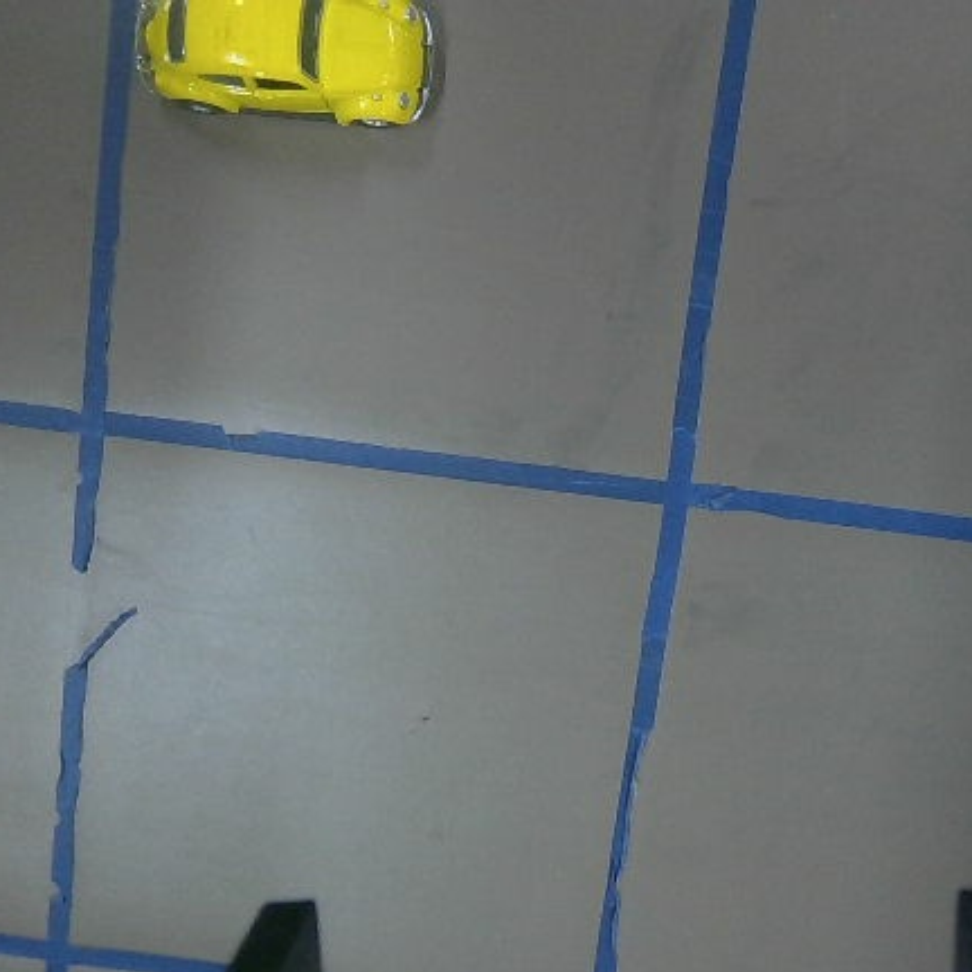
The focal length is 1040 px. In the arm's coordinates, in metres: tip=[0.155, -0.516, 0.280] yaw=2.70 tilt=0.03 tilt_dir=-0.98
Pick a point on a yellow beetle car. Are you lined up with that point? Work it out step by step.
Yellow beetle car: pixel (291, 57)
Going straight down, the gripper lands at: (605, 626)
Offset right in the picture ≈ -0.114 m
Offset up in the picture ≈ 0.223 m
Picture right, in the arm's axes = (cos(yaw), sin(yaw)) = (cos(2.70), sin(2.70)) = (-0.904, 0.427)
Picture up, in the arm's axes = (-sin(yaw), cos(yaw)) = (-0.427, -0.904)
Move = offset right × picture right + offset up × picture up = -0.114 × (-0.904, 0.427) + 0.223 × (-0.427, -0.904) = (0.008, -0.250) m
Target = tip + move = (0.155, -0.516) + (0.008, -0.250) = (0.163, -0.766) m
Length of the move = √(0.008² + (-0.250)²) = 0.250 m
Lined up (within 0.02 m)? 0.250 ≥ 0.02, so no
